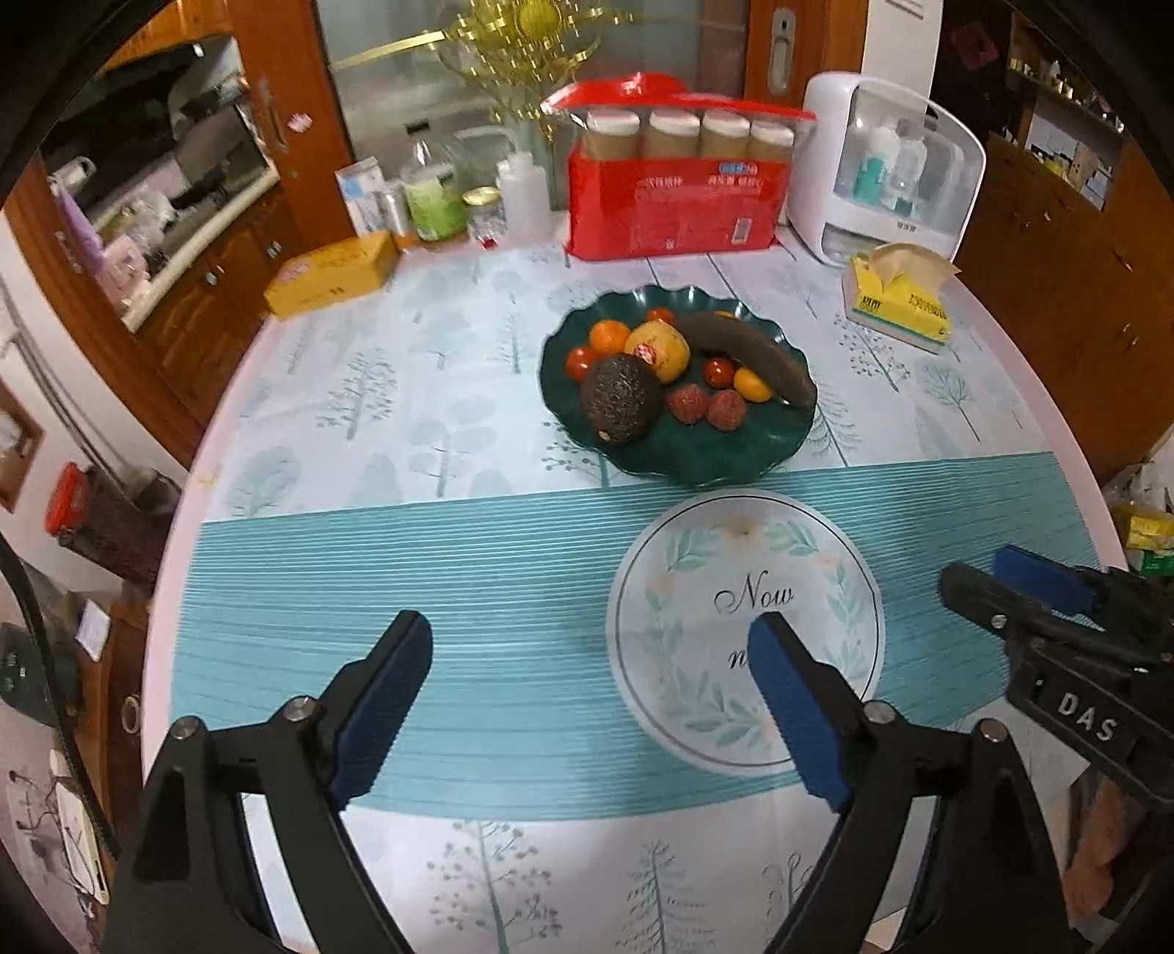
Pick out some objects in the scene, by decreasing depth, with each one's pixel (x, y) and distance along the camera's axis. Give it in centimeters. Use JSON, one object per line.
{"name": "yellow cardboard box", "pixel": [346, 269], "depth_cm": 47.4}
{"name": "green plastic bottle", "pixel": [432, 179], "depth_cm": 45.5}
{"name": "yellow cardboard box", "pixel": [899, 307], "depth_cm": 39.4}
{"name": "yellow tissue pack", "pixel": [891, 290], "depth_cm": 39.3}
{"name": "red paper cup package", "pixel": [657, 166], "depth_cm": 38.2}
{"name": "cherry tomato", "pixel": [580, 359], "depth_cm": 36.9}
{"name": "cherry tomato", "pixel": [718, 373], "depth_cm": 35.9}
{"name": "cherry tomato", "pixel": [751, 387], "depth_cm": 35.1}
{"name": "dark green plate", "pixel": [699, 455], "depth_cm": 34.2}
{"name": "avocado", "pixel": [621, 396], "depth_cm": 31.3}

